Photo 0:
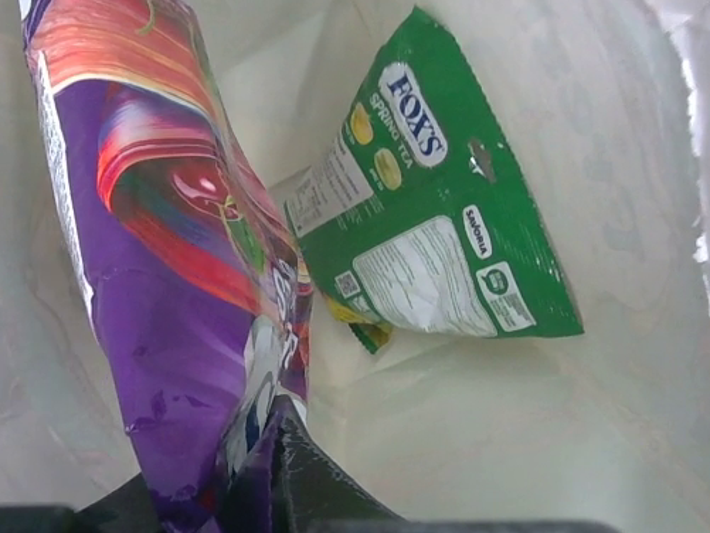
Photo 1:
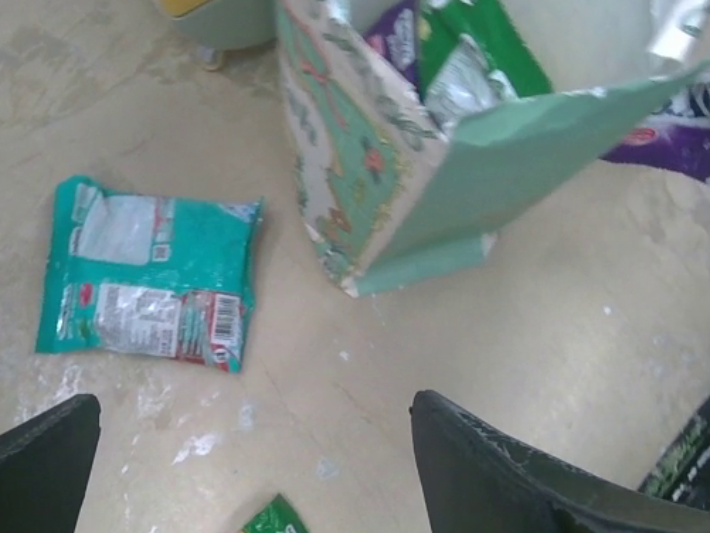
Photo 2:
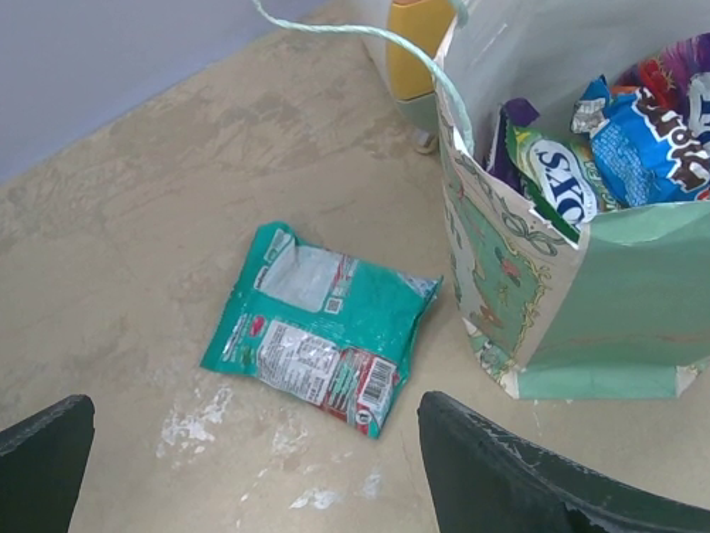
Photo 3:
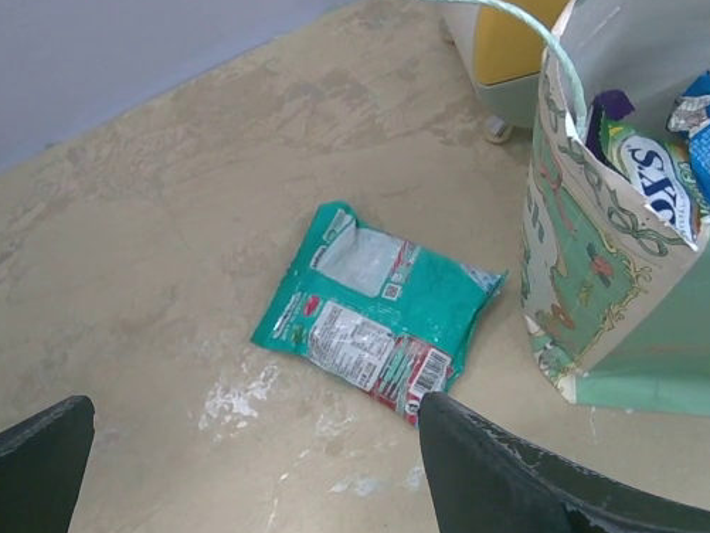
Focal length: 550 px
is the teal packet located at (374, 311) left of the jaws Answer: No
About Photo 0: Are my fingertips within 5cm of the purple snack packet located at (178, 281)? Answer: No
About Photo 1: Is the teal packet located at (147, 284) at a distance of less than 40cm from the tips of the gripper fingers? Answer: Yes
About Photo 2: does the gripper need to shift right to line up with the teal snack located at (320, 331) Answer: Yes
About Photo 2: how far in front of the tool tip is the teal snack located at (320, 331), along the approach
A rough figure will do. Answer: Close to 19cm.
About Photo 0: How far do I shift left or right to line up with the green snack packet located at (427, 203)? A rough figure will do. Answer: 7cm to the right to line up with the green snack packet located at (427, 203).
